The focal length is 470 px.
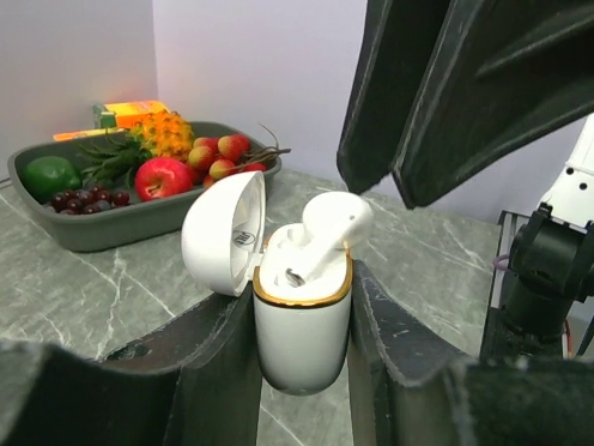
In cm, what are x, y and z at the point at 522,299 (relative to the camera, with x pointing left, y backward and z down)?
(-24.3, -48.9, 8.2)

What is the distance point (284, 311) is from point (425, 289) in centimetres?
51.4

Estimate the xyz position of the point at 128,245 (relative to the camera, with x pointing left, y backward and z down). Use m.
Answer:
(0.217, -0.622, 0.029)

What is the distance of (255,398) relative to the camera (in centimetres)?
12.3

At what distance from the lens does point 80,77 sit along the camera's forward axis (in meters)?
0.83

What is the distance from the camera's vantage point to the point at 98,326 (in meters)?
0.50

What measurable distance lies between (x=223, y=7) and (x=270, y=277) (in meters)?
0.83

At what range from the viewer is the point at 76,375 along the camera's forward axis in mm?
42

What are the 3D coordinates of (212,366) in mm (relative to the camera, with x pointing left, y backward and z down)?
(13, -77, 23)

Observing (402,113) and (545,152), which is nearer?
(402,113)

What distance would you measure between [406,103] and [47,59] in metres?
0.80

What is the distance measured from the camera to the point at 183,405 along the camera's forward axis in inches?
2.46

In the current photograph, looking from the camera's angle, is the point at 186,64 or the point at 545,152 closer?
the point at 545,152

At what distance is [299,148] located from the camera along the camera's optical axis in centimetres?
88.6

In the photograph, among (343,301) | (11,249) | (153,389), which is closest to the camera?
(153,389)

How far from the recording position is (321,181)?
2.726 ft

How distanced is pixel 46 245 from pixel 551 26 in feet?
2.07

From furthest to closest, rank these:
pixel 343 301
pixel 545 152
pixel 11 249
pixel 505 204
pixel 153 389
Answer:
pixel 505 204, pixel 545 152, pixel 11 249, pixel 343 301, pixel 153 389

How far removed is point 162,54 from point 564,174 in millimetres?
778

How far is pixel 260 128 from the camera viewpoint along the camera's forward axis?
0.91 metres

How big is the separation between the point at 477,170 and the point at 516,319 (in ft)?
1.46

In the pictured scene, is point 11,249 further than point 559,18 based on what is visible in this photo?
Yes

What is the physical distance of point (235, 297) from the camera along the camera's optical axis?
4.32 inches
